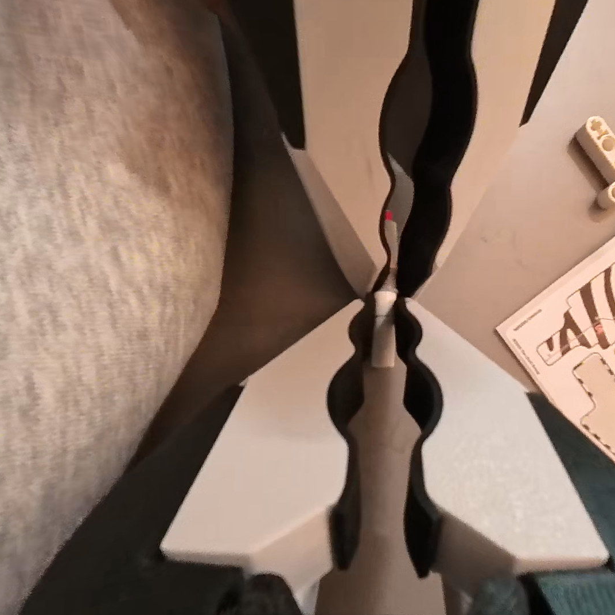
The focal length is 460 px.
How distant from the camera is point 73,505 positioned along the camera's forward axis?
9.8 centimetres

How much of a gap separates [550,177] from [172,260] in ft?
0.448

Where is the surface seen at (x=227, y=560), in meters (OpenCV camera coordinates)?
(-0.010, 0.035, 0.064)

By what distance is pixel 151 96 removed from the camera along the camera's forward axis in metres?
0.127

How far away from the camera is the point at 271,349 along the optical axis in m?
0.165

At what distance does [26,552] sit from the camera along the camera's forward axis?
90mm

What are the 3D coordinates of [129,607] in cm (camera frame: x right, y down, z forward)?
(-2.1, 3.8, 6.0)

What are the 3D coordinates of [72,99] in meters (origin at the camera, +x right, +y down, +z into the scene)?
(-0.047, -0.044, 0.112)

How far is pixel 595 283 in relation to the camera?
155 millimetres

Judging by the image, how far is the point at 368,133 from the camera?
11.0 cm

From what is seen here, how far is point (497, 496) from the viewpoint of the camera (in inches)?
2.59

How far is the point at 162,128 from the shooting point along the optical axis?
0.127 metres

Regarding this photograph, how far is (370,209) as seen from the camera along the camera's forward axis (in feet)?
0.403
